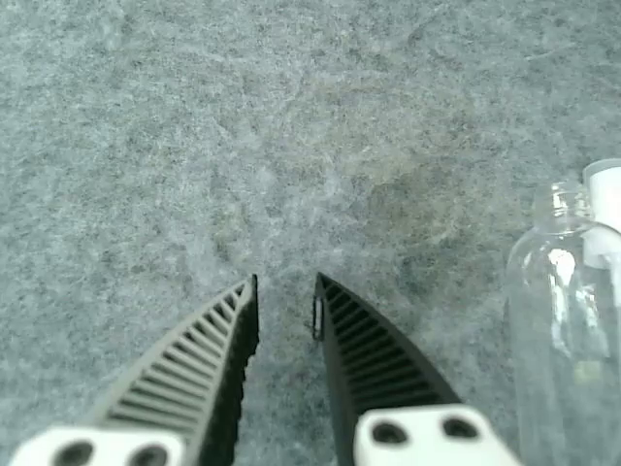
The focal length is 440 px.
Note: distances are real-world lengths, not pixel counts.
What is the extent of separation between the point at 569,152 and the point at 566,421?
10.4 centimetres

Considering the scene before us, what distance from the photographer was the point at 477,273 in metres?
0.16

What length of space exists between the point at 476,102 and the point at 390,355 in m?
0.13

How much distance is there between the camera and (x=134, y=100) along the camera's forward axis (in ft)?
0.58

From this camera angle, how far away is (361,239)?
16.2cm

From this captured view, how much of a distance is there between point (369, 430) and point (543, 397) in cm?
9.8

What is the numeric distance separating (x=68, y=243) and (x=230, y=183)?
60 mm

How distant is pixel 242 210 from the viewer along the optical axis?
16.3cm

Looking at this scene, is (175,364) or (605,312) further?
(605,312)

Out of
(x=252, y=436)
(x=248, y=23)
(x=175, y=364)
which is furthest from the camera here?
(x=248, y=23)

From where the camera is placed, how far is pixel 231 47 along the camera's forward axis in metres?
0.19

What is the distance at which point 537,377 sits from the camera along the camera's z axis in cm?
14.9

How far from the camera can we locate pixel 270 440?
139 millimetres

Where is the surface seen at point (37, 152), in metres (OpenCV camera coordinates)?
(-0.103, -0.032, 0.167)

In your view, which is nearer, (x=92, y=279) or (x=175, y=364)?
(x=175, y=364)

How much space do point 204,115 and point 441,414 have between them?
0.14 meters

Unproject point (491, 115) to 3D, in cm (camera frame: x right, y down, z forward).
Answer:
(7.6, -5.1, 18.4)

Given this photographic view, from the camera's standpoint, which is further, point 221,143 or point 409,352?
point 221,143

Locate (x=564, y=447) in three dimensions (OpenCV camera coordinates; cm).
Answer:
(8.2, 6.8, 14.1)

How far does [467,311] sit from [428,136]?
0.235ft

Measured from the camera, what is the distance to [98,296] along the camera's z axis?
0.15 meters

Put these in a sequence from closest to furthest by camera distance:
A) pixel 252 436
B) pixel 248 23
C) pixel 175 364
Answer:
pixel 175 364
pixel 252 436
pixel 248 23

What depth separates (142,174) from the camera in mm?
166
